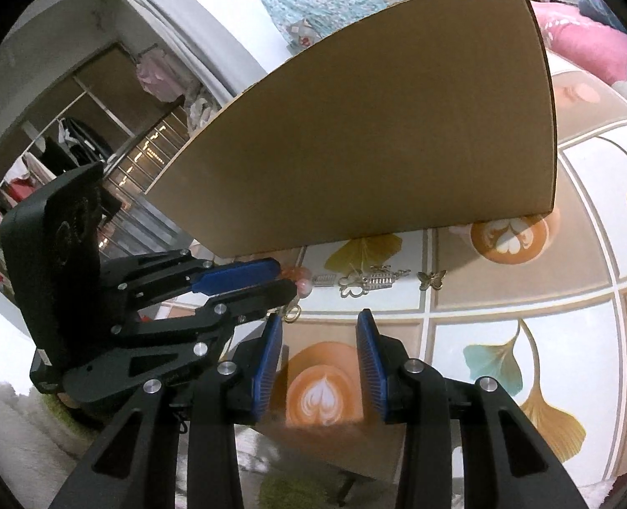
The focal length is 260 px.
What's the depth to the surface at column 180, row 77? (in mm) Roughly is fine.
1771 mm
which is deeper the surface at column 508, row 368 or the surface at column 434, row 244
The surface at column 434, row 244
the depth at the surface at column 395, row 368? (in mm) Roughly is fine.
78 mm
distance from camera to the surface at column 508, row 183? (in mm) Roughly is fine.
89 mm
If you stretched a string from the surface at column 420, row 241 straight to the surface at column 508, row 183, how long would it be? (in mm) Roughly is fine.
61 mm
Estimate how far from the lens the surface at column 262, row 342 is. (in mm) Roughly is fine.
93 mm
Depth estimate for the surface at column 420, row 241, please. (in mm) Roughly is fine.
136 mm
